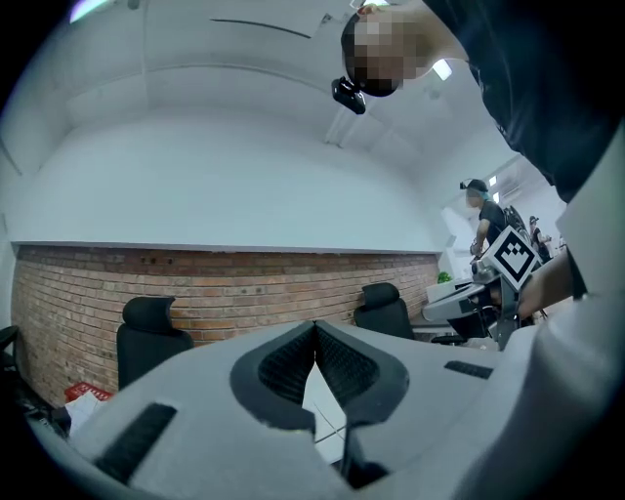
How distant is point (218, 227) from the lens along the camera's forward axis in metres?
0.711

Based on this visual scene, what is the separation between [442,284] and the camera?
3.906 ft

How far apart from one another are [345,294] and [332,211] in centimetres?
63.3

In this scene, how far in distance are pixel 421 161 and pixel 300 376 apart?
3.235 metres

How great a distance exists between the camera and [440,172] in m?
1.789

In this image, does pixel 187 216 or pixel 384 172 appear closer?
pixel 187 216

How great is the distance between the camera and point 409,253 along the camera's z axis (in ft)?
4.914

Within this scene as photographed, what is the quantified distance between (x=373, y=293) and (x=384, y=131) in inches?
86.37

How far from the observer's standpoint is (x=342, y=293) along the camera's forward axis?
3.416 feet

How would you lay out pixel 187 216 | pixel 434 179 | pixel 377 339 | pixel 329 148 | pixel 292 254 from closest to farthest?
pixel 377 339, pixel 187 216, pixel 292 254, pixel 329 148, pixel 434 179

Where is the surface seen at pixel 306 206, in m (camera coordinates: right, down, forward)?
(-0.041, -0.306, 1.009)

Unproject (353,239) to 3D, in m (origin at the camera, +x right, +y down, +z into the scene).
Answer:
(0.307, -0.077, 1.080)

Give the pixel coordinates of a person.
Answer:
(485, 220)

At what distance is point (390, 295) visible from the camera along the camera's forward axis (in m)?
1.048

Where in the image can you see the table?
(322, 405)

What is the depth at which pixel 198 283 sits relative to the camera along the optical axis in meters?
0.692

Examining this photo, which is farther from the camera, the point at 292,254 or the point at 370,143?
the point at 370,143

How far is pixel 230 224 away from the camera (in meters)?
0.747

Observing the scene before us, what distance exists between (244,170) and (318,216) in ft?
2.029
